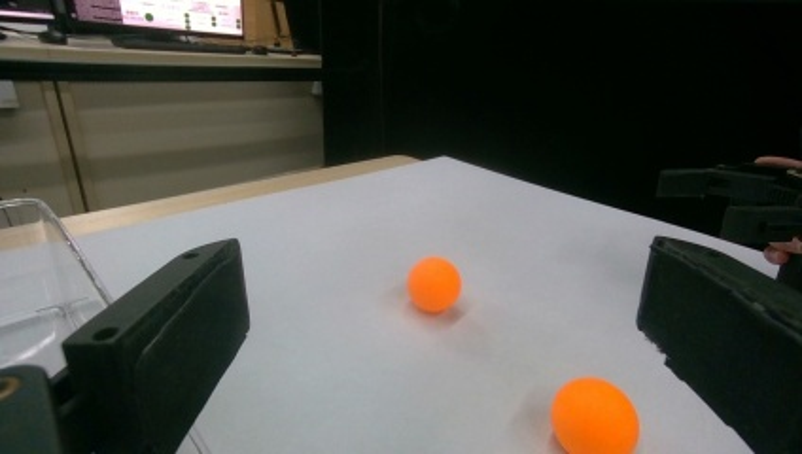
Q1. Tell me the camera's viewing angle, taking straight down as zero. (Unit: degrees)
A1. Roughly 65°

